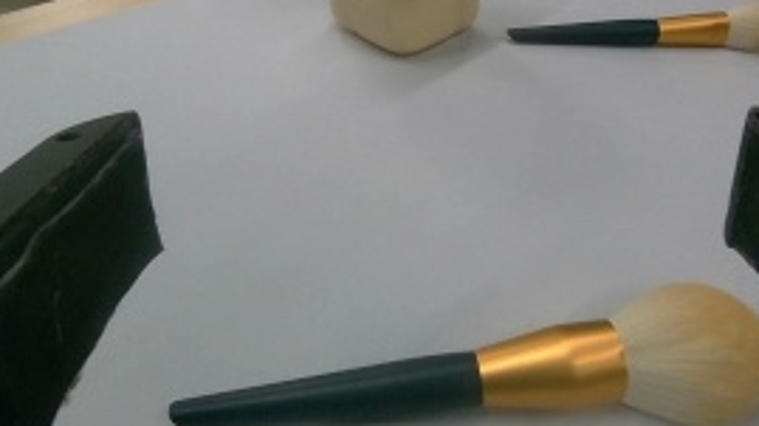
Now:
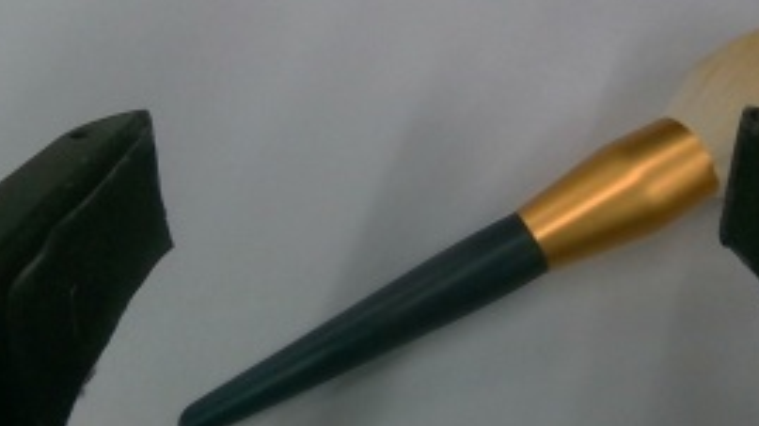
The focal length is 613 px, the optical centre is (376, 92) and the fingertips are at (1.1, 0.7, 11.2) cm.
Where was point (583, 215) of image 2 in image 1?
[520, 365]
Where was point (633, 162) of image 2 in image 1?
[568, 336]
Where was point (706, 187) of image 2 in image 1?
[615, 377]
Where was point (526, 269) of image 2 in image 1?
[466, 391]
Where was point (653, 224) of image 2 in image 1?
[570, 386]
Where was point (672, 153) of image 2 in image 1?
[598, 339]
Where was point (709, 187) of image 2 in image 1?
[617, 378]
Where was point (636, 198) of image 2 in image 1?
[562, 365]
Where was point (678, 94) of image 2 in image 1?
[619, 313]
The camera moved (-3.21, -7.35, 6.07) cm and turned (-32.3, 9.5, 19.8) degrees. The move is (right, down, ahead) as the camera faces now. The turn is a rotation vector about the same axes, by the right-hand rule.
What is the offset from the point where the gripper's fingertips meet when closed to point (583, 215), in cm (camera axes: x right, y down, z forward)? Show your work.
In image 1: (520, 365)
Lens distortion: small
Without the rotation = (520, 365) rotated by (32.3, -9.5, -19.8) degrees = (429, -36)
Disparity in y = -36 - 215 = -251 px
Pixels from centre = -36 - 92 = -128 px
Depth = (focal length * move down - pixels from centre * move ahead) / disparity = (613 * (-7.35) - (-128) * 6.07) / (-251) = (-4505.55 - (-776.96)) / (-251) = -3728.59 / (-251) = 14.9 cm
Right of the camera = (x - centre x) * depth / focal length = (583 - 376) * 14.9 / 613 = 5.0 cm
Down from the camera = (y - centre y) * depth / focal length = (215 - 92) * 14.9 / 613 = 3.0 cm
Offset = (right, down, depth) - fingertips = (5.0, 3.0, 14.9) - (1.1, 0.7, 11.2) = (3.9, 2.3, 3.7) cm
Between the fingers? no
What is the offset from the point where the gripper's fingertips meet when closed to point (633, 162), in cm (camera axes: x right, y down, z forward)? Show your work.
In image 1: (568, 336)
Lens distortion: small
Without the rotation = (568, 336) rotated by (32.3, -9.5, -19.8) degrees = (464, -76)
Disparity in y = -76 - 162 = -238 px
Pixels from centre = -76 - 92 = -168 px
Depth = (focal length * move down - pixels from centre * move ahead) / disparity = (613 * (-7.35) - (-168) * 6.07) / (-238) = (-4505.55 - (-1019.76)) / (-238) = -3485.79 / (-238) = 14.6 cm
Right of the camera = (x - centre x) * depth / focal length = (633 - 376) * 14.6 / 613 = 6.1 cm
Down from the camera = (y - centre y) * depth / focal length = (162 - 92) * 14.6 / 613 = 1.7 cm
Offset = (right, down, depth) - fingertips = (6.1, 1.7, 14.6) - (1.1, 0.7, 11.2) = (5.0, 1.0, 3.4) cm
Between the fingers? no
